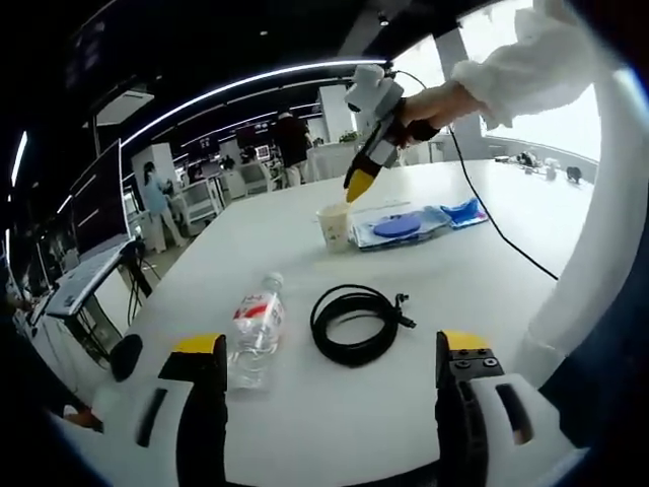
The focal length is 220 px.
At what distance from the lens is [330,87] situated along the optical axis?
189.17 inches

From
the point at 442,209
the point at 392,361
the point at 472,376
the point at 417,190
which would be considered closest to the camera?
the point at 472,376

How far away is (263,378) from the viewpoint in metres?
0.198

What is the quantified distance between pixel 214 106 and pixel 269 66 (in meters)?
2.093

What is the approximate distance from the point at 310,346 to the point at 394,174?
0.959 meters

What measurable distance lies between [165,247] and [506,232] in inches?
166.89

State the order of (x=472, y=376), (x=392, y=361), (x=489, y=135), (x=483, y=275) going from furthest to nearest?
(x=489, y=135) > (x=483, y=275) > (x=392, y=361) > (x=472, y=376)

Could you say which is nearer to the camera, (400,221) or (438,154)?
(400,221)

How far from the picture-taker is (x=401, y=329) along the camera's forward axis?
0.232m

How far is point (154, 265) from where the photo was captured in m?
2.493

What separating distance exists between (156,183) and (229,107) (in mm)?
3281

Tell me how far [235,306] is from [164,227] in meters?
3.728

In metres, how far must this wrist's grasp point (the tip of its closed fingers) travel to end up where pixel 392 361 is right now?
0.124

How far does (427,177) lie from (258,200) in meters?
0.816

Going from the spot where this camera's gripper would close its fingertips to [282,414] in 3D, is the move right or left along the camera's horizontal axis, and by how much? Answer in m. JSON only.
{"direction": "left", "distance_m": 0.046}

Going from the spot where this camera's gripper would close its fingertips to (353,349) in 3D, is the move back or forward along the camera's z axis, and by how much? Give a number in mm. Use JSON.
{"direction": "forward", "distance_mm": 85}

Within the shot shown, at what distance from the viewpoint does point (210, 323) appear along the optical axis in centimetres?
28.9

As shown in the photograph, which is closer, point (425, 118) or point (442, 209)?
point (425, 118)

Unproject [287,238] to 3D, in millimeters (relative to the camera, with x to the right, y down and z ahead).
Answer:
(-109, -7, 522)

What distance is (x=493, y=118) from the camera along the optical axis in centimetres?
19.4

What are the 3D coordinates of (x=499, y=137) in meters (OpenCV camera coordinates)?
(2.016, -1.251, 1.750)

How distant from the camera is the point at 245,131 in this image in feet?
9.821

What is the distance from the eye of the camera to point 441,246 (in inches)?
14.58

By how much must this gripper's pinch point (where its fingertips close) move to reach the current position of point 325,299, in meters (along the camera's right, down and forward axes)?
(-0.007, 0.035, 0.182)

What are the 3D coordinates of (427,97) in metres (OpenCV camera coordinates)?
(0.129, -0.194, 0.220)

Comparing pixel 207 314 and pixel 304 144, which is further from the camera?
pixel 304 144

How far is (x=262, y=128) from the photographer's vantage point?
3083 millimetres
